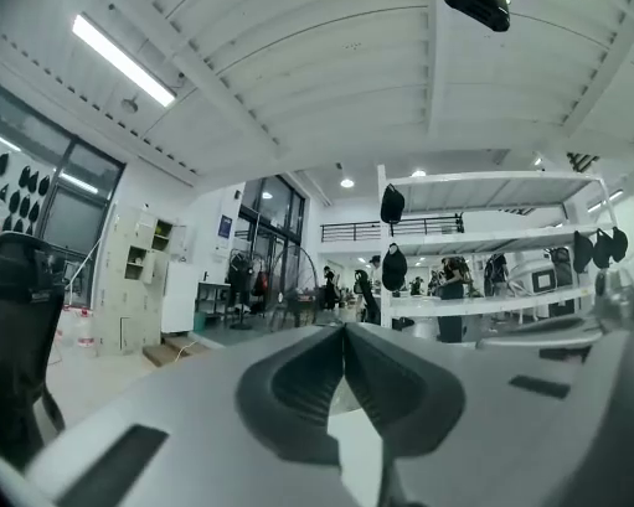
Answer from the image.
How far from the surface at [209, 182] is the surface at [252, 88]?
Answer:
1.99 m.
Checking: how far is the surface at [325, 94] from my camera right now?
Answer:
1.45 m.
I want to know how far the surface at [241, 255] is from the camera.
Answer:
4.06 m.
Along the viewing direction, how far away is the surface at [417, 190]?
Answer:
1.20 m.
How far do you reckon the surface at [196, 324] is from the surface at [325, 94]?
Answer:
3.51 m.
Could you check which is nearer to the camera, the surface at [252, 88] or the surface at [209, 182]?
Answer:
The surface at [252, 88].
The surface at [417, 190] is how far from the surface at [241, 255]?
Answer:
3.77 m.
